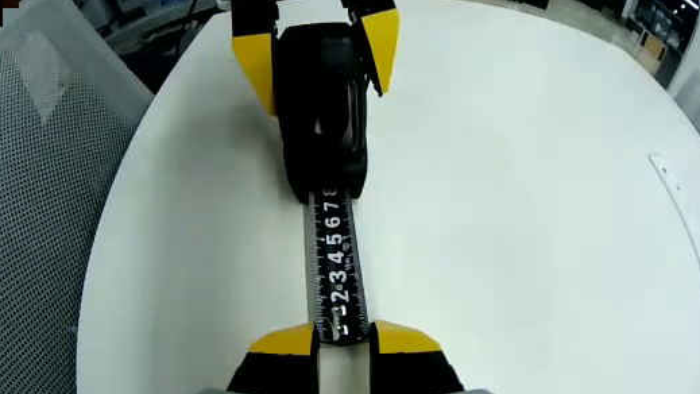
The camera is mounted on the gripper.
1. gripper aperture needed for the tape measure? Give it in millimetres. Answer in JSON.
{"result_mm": 25}
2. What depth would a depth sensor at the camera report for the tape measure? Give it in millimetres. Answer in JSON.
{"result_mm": 120}
